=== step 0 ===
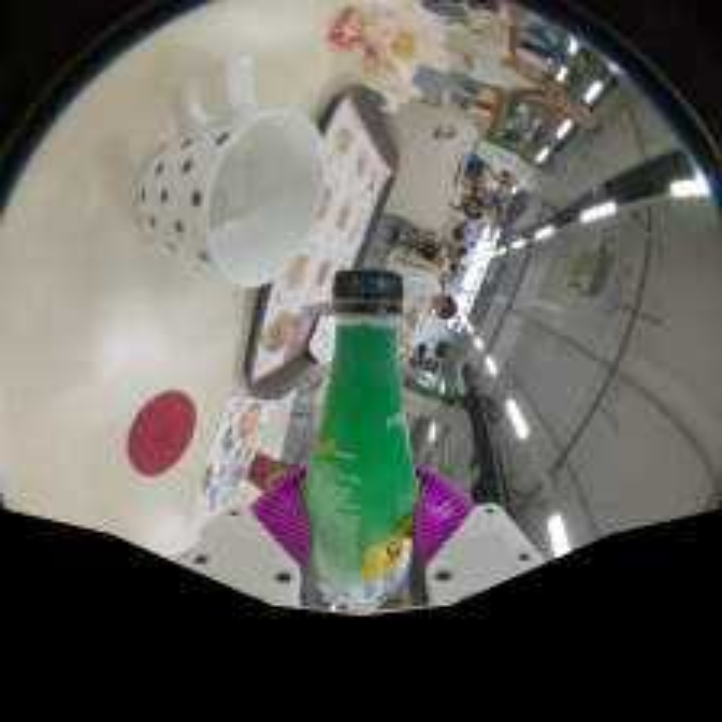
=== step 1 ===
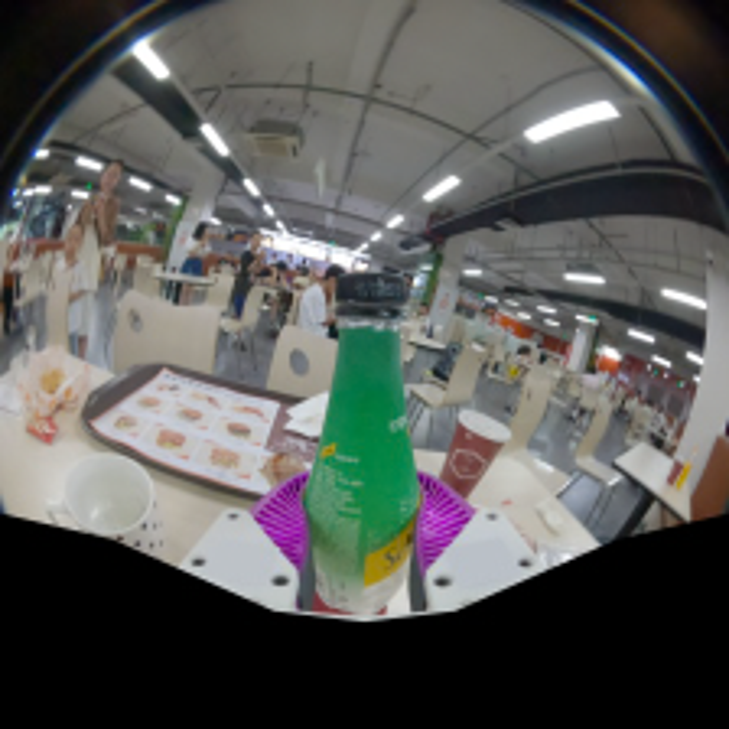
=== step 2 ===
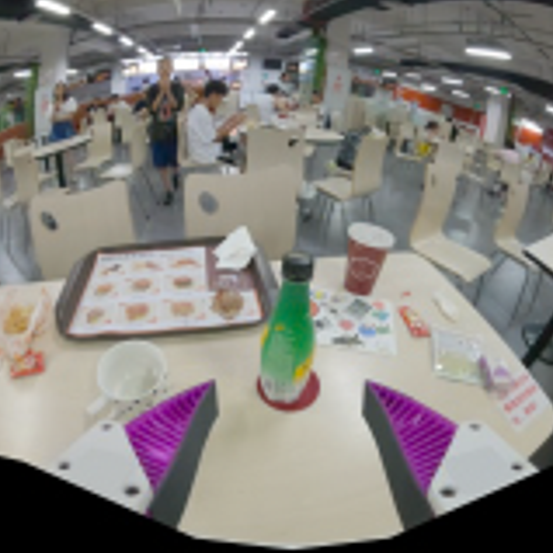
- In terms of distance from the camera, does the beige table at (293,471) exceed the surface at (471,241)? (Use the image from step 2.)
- no
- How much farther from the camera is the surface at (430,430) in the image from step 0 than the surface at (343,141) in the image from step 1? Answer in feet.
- 14.2 feet
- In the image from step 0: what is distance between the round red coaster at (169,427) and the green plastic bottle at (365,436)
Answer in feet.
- 0.7 feet
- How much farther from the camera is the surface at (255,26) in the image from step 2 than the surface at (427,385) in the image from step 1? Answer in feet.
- 9.1 feet
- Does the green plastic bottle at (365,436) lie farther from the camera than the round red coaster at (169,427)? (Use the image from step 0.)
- no
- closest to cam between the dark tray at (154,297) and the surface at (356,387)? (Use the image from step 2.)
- the surface at (356,387)
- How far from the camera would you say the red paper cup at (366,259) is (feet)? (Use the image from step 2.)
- 1.8 feet
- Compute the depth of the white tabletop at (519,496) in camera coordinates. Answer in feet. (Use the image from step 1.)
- 1.4 feet
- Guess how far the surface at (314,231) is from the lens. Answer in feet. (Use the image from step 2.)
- 8.1 feet
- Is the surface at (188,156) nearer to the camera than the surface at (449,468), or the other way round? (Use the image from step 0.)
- the surface at (188,156)
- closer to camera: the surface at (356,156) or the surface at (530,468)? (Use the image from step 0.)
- the surface at (356,156)
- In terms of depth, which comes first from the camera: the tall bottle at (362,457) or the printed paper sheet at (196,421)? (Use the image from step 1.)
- the tall bottle
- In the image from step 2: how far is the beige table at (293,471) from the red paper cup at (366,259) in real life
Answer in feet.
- 1.3 feet
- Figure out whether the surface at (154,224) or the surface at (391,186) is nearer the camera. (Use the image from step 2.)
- the surface at (154,224)
